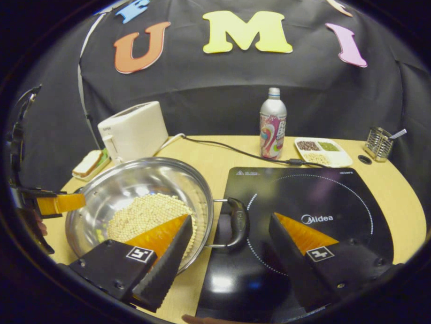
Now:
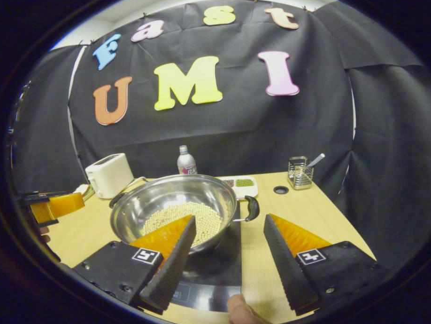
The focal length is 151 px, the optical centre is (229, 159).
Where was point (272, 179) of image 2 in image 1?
[352, 147]
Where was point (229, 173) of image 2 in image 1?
[294, 133]
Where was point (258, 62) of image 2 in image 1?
[326, 30]
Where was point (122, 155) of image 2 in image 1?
[155, 104]
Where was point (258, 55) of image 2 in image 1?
[326, 24]
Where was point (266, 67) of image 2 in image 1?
[336, 36]
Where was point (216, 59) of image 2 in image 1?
[281, 16]
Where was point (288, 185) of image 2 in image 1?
[368, 156]
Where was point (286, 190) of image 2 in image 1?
[368, 160]
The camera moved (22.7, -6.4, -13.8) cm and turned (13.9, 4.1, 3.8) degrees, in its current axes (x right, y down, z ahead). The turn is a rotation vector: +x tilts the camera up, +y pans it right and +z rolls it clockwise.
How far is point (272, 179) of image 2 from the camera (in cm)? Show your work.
Match in image 1: (352, 147)
Lens distortion: too large to triangulate
Estimated depth ≈ 57.3 cm
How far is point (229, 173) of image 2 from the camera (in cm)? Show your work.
Match in image 1: (294, 133)
Lens distortion: too large to triangulate
Estimated depth ≈ 78.5 cm
